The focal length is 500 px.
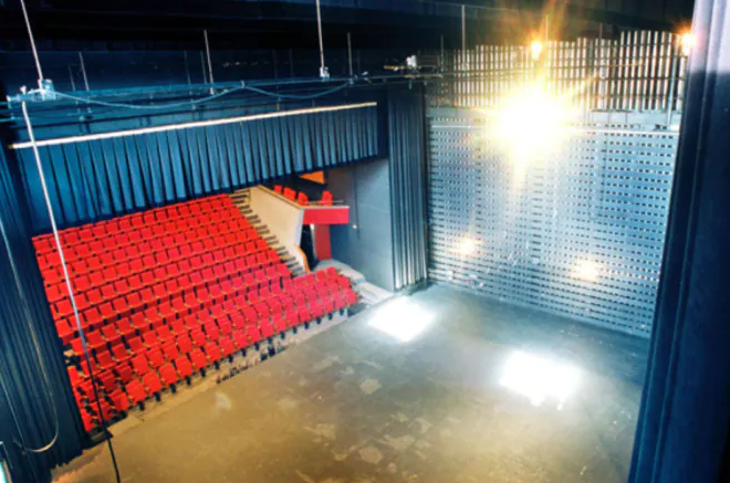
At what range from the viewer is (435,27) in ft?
25.8

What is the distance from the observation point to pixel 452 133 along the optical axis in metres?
12.2

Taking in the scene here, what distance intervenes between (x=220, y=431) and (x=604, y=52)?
9.90 m

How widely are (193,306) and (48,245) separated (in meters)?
4.69

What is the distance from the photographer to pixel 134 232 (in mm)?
13887

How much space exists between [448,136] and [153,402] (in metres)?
8.78

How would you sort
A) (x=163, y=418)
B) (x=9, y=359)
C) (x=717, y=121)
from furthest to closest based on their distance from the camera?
(x=163, y=418)
(x=9, y=359)
(x=717, y=121)

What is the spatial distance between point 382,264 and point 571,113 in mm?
5938

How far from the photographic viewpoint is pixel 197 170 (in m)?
9.54

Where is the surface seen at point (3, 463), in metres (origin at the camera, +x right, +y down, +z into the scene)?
(-1.64, 1.01, 2.26)

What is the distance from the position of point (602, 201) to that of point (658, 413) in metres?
8.82

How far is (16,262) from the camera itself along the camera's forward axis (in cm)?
729

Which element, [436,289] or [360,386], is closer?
[360,386]

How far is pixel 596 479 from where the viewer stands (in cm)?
706

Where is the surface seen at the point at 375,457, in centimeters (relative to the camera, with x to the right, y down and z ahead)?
(16, 330, 765)

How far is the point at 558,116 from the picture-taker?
10410 millimetres

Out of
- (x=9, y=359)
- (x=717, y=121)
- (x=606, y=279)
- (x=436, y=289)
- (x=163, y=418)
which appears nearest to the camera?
(x=717, y=121)

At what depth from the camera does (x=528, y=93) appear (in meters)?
10.8

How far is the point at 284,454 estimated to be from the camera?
7.78 metres

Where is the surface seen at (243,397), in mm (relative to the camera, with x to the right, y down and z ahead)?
(-2236, 2879, 9228)

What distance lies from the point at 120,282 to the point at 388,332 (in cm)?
651

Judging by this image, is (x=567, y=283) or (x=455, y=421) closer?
(x=455, y=421)

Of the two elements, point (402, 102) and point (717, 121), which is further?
point (402, 102)
